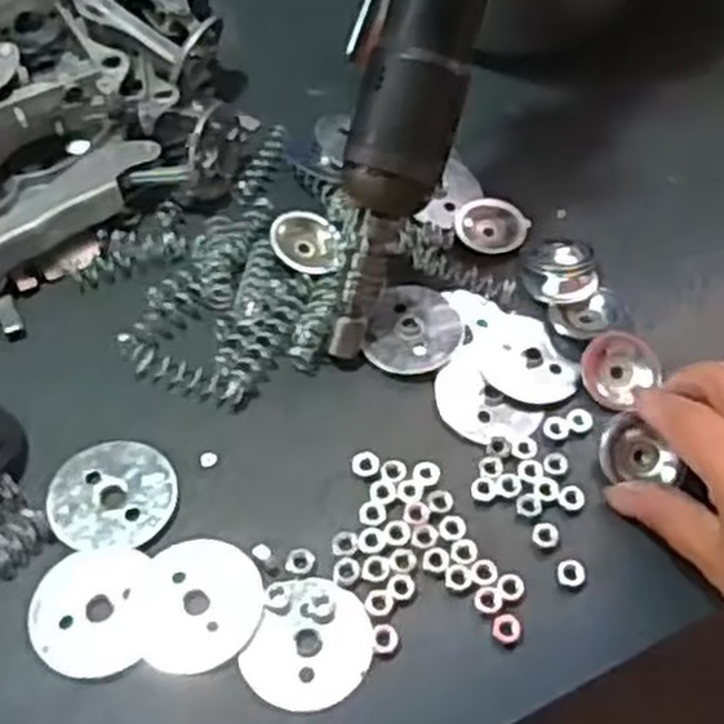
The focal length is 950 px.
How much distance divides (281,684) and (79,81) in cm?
27.9

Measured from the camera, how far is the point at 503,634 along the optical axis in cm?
34.2

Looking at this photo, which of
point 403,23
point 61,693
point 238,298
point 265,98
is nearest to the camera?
point 61,693

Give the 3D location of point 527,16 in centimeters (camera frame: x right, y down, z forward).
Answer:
(8.8, -18.3, 49.6)

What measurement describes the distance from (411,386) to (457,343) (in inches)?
1.19

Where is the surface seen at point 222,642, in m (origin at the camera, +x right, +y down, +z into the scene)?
(-0.048, 0.098, 0.340)

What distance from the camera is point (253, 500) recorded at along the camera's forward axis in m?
0.37

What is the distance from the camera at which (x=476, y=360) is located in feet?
1.34

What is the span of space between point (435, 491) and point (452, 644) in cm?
6.0

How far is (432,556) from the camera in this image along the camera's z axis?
0.36m

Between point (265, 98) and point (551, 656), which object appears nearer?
point (551, 656)

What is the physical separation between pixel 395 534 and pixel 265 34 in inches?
12.37

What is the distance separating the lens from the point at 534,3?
1.622 ft

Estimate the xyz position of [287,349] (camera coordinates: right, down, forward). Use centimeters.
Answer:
(-3.1, -0.6, 40.7)

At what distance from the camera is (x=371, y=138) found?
14.67 inches

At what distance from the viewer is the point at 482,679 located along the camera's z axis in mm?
336

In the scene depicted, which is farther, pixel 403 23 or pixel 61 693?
pixel 403 23

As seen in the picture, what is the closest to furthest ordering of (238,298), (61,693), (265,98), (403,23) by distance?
(61,693)
(403,23)
(238,298)
(265,98)

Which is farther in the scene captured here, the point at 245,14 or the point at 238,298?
the point at 245,14

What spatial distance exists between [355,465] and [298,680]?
0.279ft

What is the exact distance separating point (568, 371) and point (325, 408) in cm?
10.6

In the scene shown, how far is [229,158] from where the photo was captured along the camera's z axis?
465 millimetres

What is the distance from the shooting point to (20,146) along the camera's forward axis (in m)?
0.44
